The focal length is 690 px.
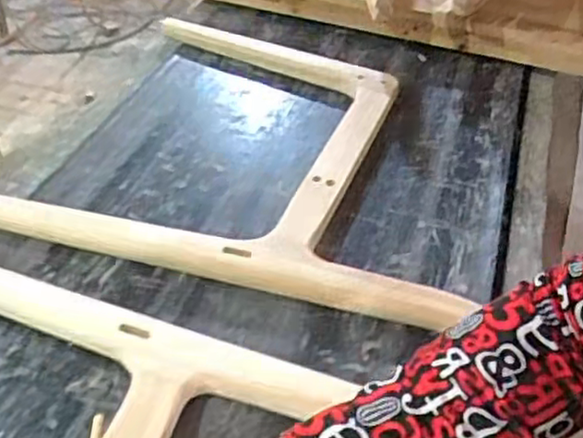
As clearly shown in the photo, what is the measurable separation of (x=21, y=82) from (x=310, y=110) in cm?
150.9

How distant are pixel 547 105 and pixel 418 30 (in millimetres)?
263

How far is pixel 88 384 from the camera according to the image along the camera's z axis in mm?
710

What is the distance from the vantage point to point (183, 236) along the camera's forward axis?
32.26 inches

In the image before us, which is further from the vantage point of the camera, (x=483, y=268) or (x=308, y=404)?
(x=483, y=268)

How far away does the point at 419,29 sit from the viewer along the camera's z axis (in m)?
1.192

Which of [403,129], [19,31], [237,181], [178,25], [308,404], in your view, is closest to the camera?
[308,404]

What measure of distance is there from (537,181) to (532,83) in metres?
0.294

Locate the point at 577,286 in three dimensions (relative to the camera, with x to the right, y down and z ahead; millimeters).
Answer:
(162, 38, 384)

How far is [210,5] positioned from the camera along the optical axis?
1.381 meters

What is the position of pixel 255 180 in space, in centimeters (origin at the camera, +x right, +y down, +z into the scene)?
(-4.8, -5.3, 93.6)

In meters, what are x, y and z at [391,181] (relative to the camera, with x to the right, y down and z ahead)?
(0.138, -0.052, 0.942)

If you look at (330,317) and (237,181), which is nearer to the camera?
(330,317)

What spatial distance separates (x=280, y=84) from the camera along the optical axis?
1125 millimetres

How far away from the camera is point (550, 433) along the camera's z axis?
1.316 ft

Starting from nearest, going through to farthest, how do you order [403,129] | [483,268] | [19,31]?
1. [483,268]
2. [403,129]
3. [19,31]

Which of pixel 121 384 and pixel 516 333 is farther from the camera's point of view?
pixel 121 384

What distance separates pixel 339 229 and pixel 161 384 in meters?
0.295

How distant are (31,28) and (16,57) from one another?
0.615ft

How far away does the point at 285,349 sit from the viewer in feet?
2.450

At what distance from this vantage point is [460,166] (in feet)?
3.229

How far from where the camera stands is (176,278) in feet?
2.633

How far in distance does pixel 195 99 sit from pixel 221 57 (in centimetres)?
11.2
